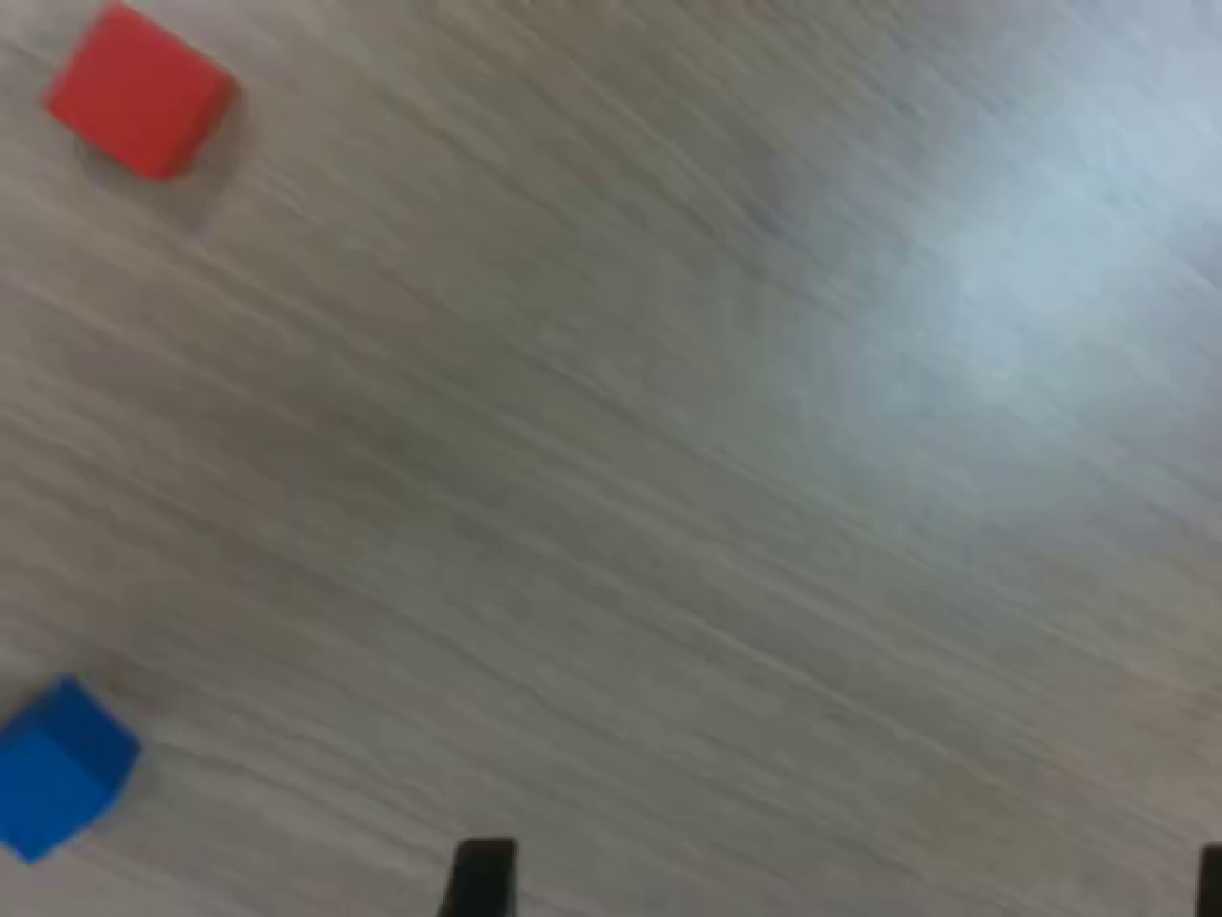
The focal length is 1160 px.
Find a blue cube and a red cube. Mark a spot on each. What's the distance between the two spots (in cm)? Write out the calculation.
Blue cube: at (65, 753), depth ≈ 25.7 cm
Red cube: at (138, 94), depth ≈ 22.8 cm
Gap in the image plane ≈ 13.8 cm
Depth gap = 25.7 - 22.8 = 2.9 cm
Distance = sqrt(gap in the image plane^2 + depth gap^2) = sqrt(13.8^2 + 2.9^2) = 14.1 cm
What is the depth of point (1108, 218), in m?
0.296
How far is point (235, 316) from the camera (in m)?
0.266
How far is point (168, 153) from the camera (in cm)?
23.3
